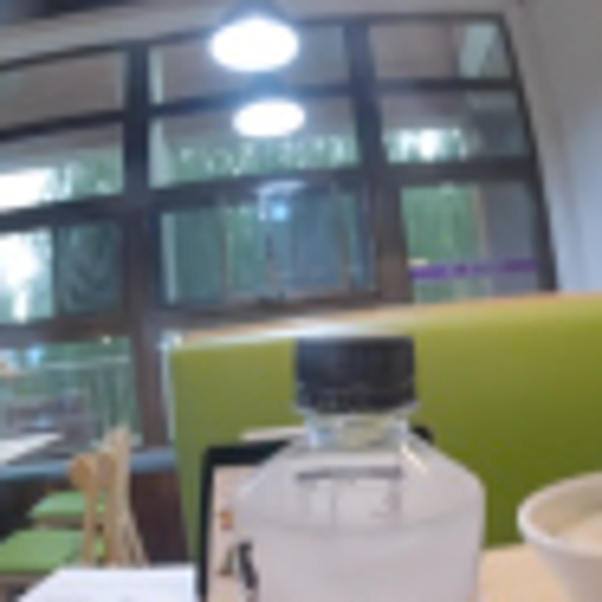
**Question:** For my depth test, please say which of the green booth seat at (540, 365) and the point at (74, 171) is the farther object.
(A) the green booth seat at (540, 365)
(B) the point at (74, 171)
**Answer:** B

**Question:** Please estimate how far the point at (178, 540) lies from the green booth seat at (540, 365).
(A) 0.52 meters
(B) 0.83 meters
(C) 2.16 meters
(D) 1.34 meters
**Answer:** C

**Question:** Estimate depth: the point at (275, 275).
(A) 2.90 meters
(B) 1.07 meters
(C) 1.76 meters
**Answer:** A

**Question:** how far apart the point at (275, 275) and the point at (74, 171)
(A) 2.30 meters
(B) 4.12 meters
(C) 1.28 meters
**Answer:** C

